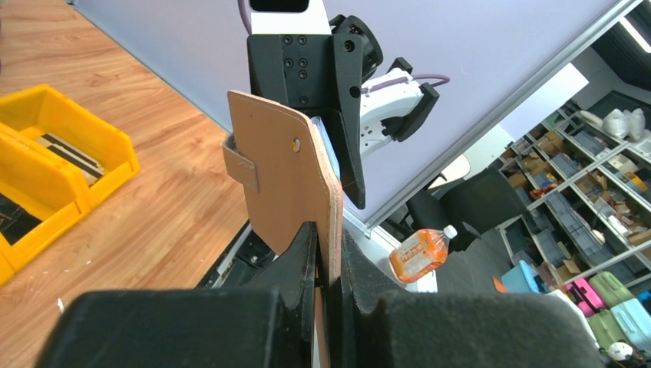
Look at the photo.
Query: Report the depth difference of the surface at (521,164) with respect to the surface at (603,333).
Result: The surface at (521,164) is 261 centimetres farther back.
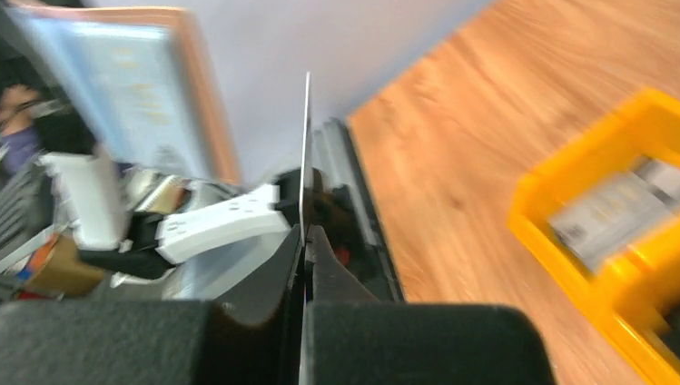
Query: Report the depth difference of the surface at (352,4) with respect to the surface at (536,239).
Result: The surface at (352,4) is 29 centimetres farther back.
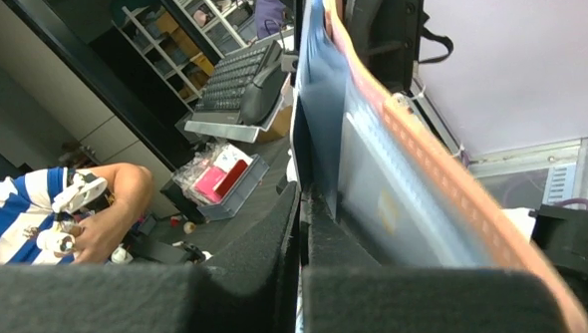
Query: Report the depth difference of the surface at (73,88) with respect to the surface at (561,267).
Result: The surface at (73,88) is 361 centimetres farther back.
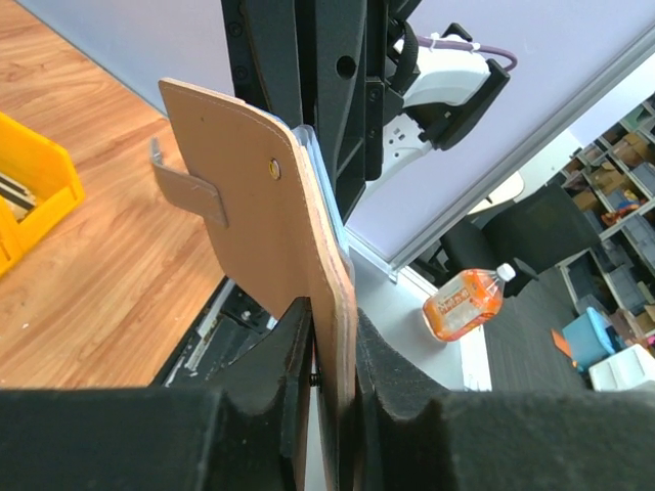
Query: Report the depth difference of the surface at (644,301) with respect to the surface at (428,268).
Result: The surface at (644,301) is 117 centimetres farther back.
